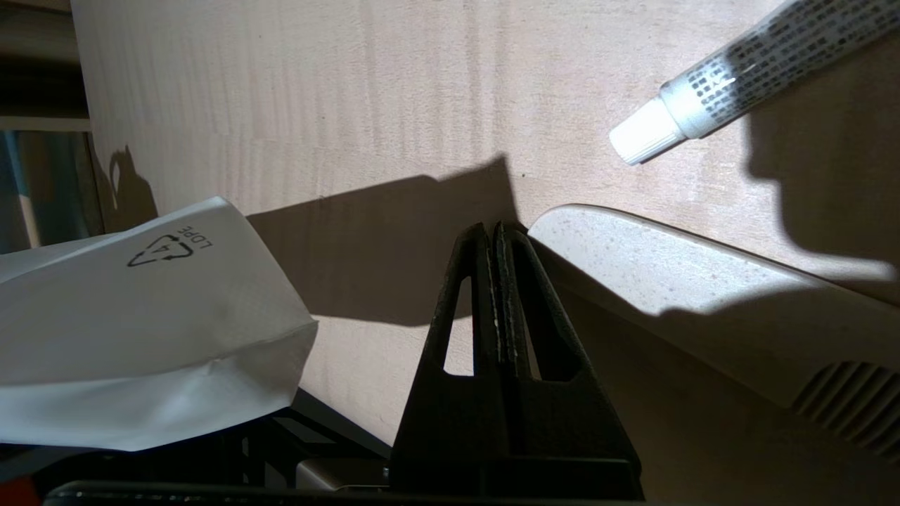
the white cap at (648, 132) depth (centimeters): 8.7
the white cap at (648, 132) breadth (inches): 0.5
